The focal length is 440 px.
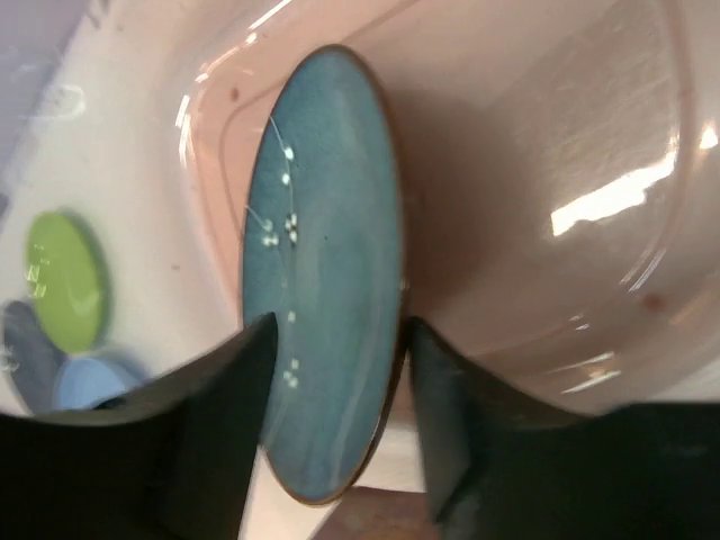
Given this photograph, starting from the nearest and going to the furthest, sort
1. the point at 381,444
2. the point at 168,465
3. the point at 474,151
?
1. the point at 168,465
2. the point at 474,151
3. the point at 381,444

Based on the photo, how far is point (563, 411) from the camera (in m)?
0.077

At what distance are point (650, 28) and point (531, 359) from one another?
15.0 centimetres

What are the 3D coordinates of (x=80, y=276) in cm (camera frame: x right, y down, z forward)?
(-28.6, -0.1, 44.5)

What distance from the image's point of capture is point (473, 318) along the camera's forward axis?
0.233 meters

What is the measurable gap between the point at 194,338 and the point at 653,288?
0.328m

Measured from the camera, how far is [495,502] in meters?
0.063

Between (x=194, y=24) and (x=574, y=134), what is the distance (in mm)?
274

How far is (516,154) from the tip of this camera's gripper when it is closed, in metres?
0.124

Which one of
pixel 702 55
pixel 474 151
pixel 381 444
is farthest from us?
pixel 381 444

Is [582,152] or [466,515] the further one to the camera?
[582,152]

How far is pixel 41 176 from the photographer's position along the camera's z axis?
0.485 meters

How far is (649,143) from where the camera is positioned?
17.9cm

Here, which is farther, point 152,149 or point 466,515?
point 152,149

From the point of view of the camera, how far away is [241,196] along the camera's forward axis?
1.030ft

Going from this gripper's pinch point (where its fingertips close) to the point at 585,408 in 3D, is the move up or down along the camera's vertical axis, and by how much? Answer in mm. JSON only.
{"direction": "down", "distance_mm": 47}

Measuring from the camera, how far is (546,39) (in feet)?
0.635

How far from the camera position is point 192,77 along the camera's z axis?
0.323 metres

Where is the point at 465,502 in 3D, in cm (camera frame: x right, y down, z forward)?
(1.7, 3.8, 7.3)

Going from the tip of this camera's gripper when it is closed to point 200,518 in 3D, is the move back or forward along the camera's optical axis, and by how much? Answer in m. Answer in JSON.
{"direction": "back", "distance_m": 0.072}

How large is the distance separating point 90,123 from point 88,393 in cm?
27.0

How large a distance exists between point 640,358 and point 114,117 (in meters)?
0.433

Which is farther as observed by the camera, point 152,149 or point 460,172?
point 152,149

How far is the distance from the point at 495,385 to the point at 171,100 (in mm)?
345

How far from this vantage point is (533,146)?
0.203 metres

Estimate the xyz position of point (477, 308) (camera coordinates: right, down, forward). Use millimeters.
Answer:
(61, 17, 230)

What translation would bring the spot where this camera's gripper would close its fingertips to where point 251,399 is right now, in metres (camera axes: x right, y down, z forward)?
(-0.021, 0.014, -0.039)
